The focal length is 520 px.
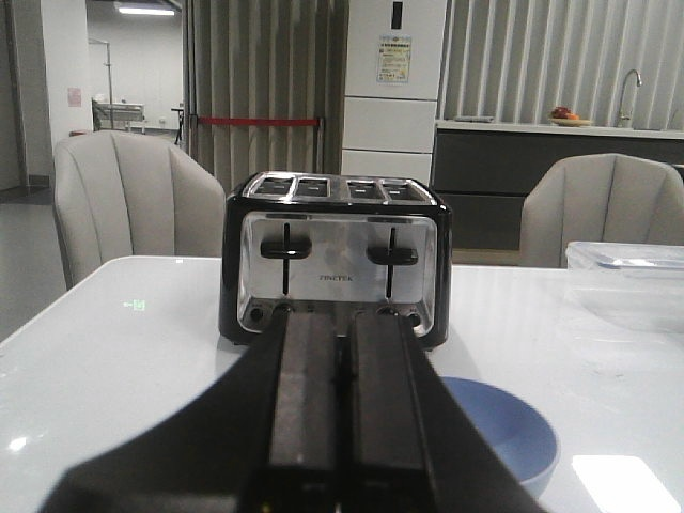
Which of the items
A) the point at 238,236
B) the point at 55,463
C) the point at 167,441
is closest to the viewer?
the point at 167,441

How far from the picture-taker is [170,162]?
1.643 m

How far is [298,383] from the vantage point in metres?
0.089

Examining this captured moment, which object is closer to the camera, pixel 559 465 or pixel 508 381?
pixel 559 465

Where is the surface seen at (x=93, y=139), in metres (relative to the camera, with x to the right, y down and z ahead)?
(-0.696, -0.260, 1.473)

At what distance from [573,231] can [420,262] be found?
1.328 m

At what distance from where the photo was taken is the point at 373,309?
0.584m

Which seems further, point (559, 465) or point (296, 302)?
point (296, 302)

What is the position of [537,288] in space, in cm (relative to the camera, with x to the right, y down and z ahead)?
(31.7, 9.0, 86.1)

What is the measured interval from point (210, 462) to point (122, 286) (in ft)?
2.541

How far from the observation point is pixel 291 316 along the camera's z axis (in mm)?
115

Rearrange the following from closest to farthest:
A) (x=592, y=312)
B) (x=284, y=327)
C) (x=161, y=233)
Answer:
1. (x=284, y=327)
2. (x=592, y=312)
3. (x=161, y=233)

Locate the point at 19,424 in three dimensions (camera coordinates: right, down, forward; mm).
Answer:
(-273, 162, 446)

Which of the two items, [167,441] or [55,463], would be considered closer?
[167,441]

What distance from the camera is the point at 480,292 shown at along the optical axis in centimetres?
82.6

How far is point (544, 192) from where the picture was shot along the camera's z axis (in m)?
1.698

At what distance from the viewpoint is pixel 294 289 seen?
57.5 centimetres

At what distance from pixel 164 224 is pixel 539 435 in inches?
57.23

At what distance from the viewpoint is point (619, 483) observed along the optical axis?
16.16 inches

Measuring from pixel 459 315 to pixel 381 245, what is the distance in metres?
0.228

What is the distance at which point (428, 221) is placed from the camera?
561 mm

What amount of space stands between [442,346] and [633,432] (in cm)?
21.5

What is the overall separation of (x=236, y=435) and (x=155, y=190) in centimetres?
165.0
